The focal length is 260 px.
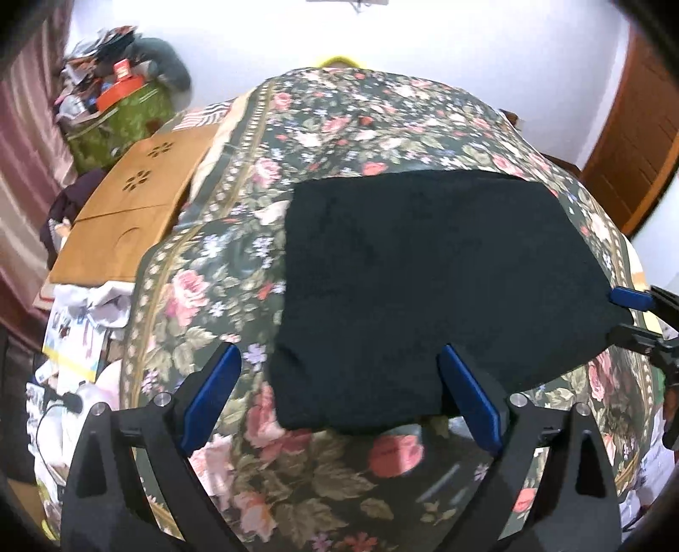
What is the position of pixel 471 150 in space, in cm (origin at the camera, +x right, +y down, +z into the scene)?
(16.8, -15.8, 27.7)

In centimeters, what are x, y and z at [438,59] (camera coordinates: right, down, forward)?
(54.3, -119.1, 100.2)

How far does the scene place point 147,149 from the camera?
0.50 metres

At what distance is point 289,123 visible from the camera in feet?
1.58

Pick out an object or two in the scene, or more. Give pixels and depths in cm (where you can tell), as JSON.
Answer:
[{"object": "floral bedspread", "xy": [339, 128]}, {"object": "wooden door", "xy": [636, 148]}, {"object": "small black garment", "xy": [429, 288], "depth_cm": 15.1}, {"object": "wooden lap table", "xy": [131, 204], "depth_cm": 37.6}]

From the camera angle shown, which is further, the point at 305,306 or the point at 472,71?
the point at 472,71

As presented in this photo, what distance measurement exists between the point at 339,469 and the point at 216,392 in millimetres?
80

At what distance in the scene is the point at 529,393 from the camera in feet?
0.37

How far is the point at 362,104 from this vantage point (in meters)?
0.49

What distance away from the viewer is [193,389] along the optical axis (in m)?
0.07

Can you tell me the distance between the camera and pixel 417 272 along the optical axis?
0.525 feet

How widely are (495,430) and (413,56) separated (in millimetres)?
1588

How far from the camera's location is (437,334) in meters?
0.13

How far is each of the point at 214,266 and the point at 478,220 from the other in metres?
0.25

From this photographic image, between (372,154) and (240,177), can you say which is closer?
(372,154)

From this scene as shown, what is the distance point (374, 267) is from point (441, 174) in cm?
15.1

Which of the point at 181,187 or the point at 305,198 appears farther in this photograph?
the point at 181,187

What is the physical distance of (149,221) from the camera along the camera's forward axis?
0.35 m
